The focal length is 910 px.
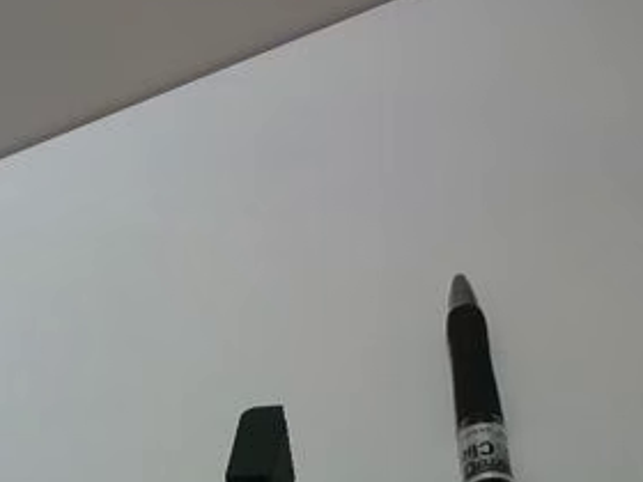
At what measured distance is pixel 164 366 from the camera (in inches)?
11.10

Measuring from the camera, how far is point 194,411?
0.27m

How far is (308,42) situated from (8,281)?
166 millimetres

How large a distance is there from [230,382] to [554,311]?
0.325ft

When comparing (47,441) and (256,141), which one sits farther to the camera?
(256,141)

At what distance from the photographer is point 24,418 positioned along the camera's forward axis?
0.900ft

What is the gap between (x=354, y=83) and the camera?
1.244ft

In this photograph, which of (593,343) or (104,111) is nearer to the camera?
(593,343)

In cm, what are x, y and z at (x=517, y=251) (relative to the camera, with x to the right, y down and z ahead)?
(6.5, 0.3, 29.9)

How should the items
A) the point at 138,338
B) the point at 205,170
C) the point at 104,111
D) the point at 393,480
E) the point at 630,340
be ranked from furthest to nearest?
the point at 104,111 > the point at 205,170 > the point at 138,338 > the point at 630,340 > the point at 393,480

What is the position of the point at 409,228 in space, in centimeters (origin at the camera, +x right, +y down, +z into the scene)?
(3.1, -0.5, 31.2)

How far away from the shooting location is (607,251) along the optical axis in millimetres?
294

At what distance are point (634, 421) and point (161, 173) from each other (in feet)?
0.63

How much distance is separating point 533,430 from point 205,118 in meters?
0.19

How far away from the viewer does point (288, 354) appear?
28.0 centimetres

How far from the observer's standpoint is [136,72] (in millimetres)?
374

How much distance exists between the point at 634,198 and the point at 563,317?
63 mm

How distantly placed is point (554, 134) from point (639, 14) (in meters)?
0.10

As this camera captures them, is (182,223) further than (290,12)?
No

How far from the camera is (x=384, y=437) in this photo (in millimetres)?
255

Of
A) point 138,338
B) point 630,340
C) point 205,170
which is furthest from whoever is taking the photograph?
point 205,170

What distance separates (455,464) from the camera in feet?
0.81

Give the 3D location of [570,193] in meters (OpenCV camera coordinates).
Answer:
(0.089, -0.016, 0.315)
